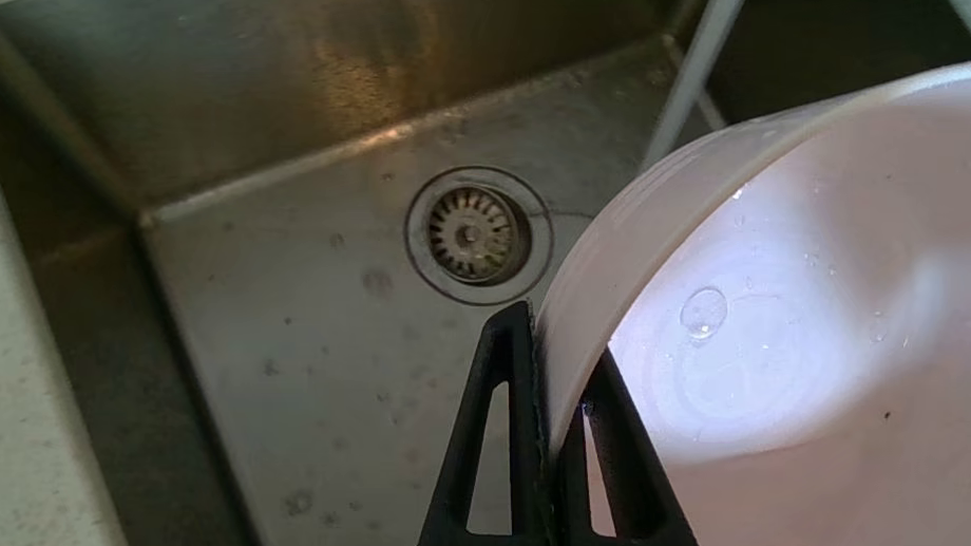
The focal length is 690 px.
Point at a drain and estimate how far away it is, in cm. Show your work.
Location: (476, 230)
Opposite edges: (405, 236), (551, 236)
Apparent span = 551 − 405 = 146 px
True span ≈ 11.3 cm
Depth = focal length × true span / apparent span = 690 × 11.3 / 146 = 53.4 cm
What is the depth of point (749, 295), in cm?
16.1
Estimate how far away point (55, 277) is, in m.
0.309
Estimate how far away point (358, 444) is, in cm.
48.3
